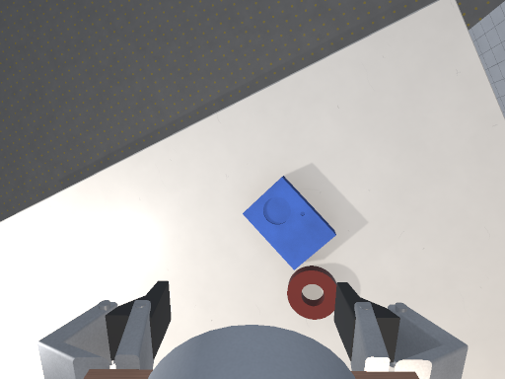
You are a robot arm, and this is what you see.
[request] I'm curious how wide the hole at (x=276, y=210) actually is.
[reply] Approximately 4 cm
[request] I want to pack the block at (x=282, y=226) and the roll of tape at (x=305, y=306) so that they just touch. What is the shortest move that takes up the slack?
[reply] Approximately 1 cm
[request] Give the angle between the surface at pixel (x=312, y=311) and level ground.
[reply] Approximately 1°
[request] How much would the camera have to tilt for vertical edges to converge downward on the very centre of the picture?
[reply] Approximately 12°
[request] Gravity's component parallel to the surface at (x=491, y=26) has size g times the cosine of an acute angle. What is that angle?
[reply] Approximately 0°
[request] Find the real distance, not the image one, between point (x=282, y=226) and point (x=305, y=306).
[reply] Approximately 12 cm
